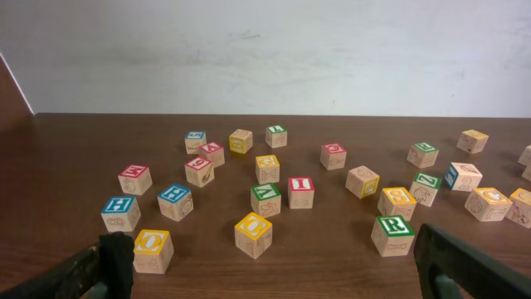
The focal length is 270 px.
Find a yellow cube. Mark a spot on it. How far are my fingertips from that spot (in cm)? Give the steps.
Where the fingertips would meet: pixel (263, 245), depth ≈ 9.5 cm
Yellow cube: pixel (267, 163), depth ≈ 39.7 cm
Forward = object depth - fingertip depth = 39.7 - 9.5 = 30.2 cm
Right of the fingertips ≈ 0.3 cm
Down from the fingertips ≈ -1.4 cm
Straight-line distance = √(forward² + right² + down²) = √(30.2² + 0.3² + (-1.4)²) = 30.2 cm
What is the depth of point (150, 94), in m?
0.609
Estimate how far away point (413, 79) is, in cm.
58.5
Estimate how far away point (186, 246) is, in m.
0.304
